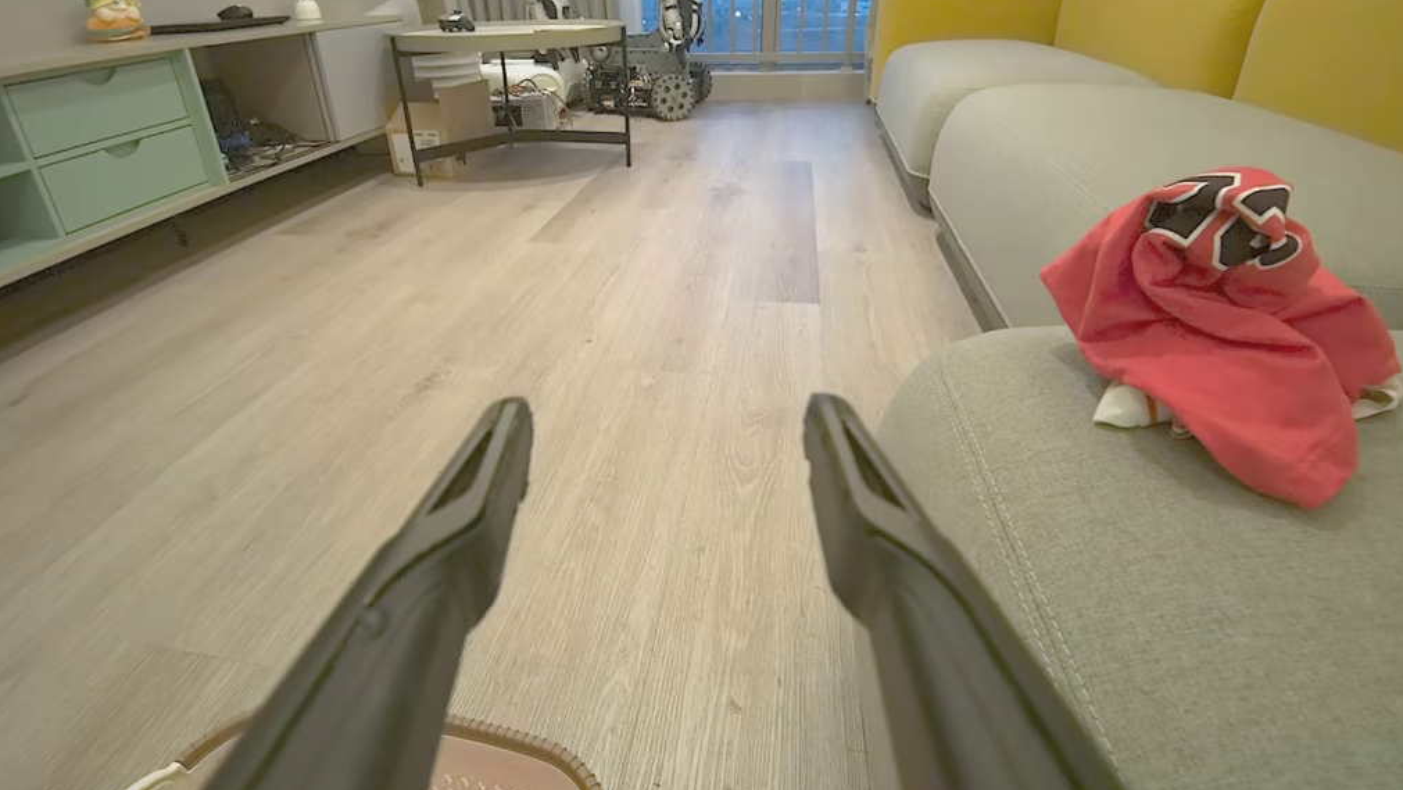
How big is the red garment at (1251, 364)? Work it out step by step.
Actual size ≈ 16.3 cm
Opposite edges: (1138, 200), (1338, 488)
Apparent size = √((1338 − 1138)² + (488 − 200)²) = 351 px
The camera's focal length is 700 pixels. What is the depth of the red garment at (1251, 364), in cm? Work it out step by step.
Depth = focal length × actual size / apparent size = 700 × 16.3 / 351 = 32.5 cm
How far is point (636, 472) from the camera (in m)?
0.942
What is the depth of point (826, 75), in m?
3.633
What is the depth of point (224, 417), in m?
1.107
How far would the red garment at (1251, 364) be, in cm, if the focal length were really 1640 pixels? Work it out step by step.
Depth = focal length × actual size / apparent size = 1640 × 16.3 / 351 = 76.2 cm
